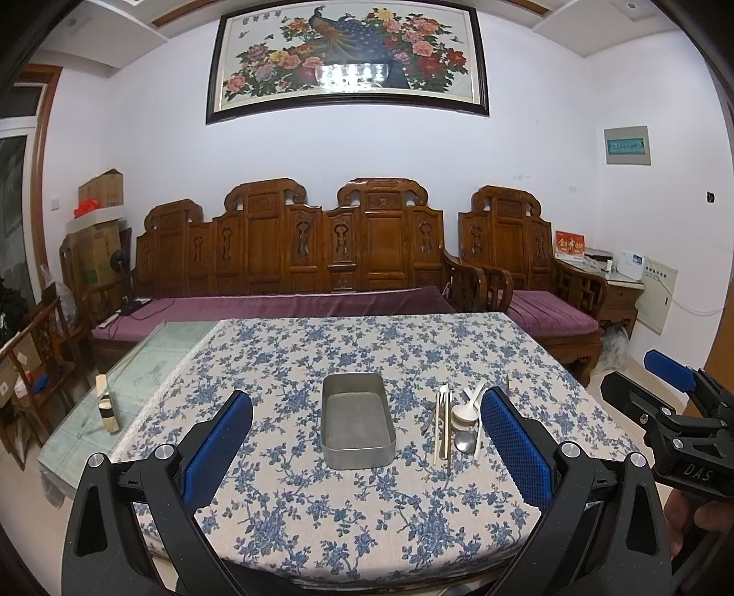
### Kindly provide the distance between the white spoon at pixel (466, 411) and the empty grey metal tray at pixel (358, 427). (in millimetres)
214 millimetres

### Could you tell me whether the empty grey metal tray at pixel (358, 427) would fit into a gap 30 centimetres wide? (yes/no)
yes

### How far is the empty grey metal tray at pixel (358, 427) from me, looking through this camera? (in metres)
0.502 metres

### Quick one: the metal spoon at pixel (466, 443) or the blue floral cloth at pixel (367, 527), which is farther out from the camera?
the metal spoon

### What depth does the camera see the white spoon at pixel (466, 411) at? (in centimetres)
51.1 centimetres

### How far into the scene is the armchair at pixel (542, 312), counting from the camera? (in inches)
47.3 inches

